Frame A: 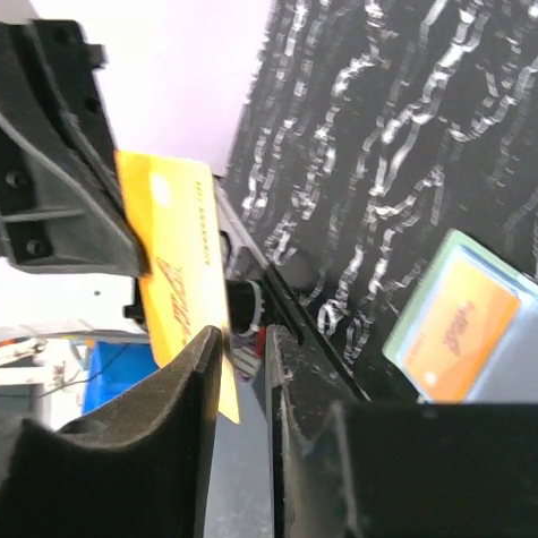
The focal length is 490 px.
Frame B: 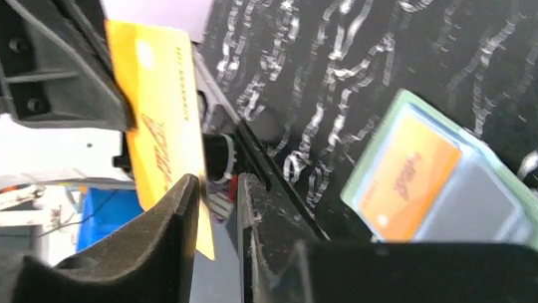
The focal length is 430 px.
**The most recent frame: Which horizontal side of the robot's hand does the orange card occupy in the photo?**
right

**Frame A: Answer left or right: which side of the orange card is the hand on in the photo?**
left

